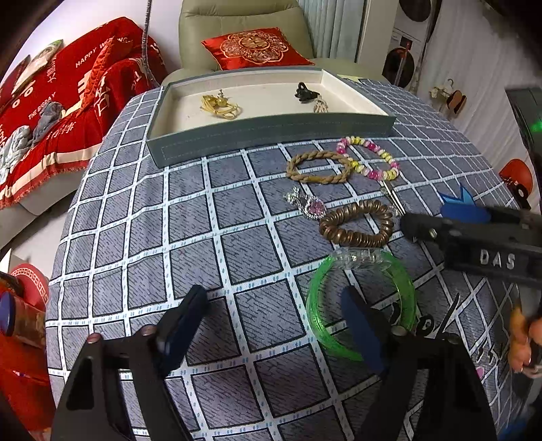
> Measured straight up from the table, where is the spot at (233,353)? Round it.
roughly 0 cm
